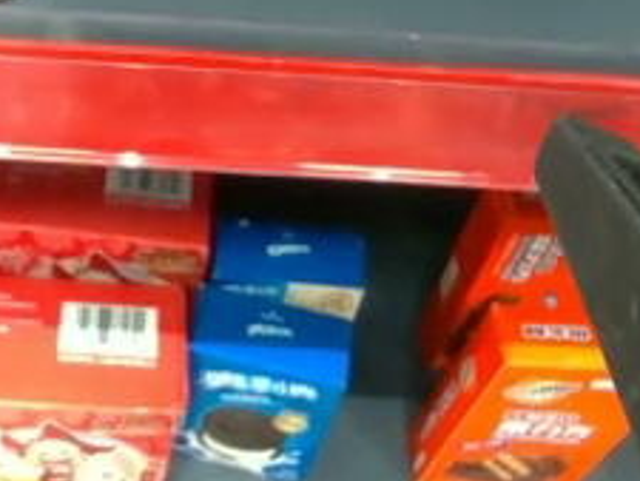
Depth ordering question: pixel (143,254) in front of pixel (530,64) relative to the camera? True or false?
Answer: false
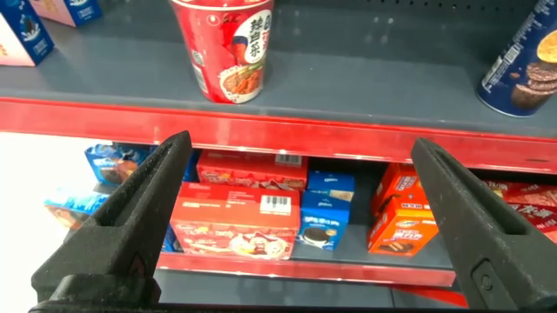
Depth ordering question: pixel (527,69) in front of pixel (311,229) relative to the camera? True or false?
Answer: true
